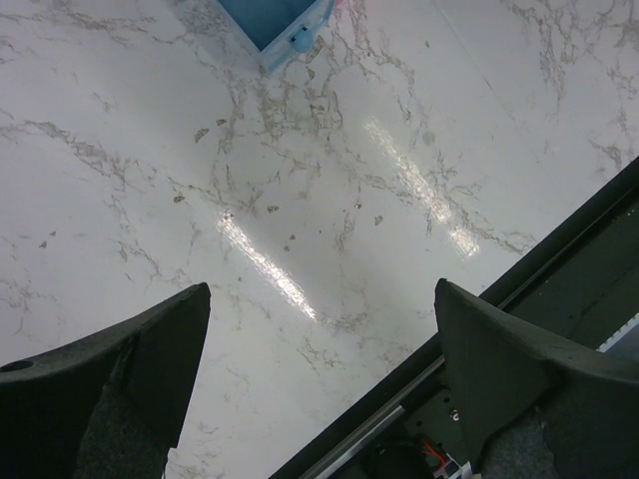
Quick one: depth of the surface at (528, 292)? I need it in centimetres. about 43.0 centimetres
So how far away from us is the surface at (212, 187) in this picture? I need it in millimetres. about 359 millimetres
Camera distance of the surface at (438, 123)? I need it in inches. about 14.9 inches
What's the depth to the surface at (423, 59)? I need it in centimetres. about 36.6 centimetres
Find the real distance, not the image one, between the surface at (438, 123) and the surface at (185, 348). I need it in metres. about 0.334 metres
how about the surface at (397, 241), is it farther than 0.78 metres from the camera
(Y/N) N
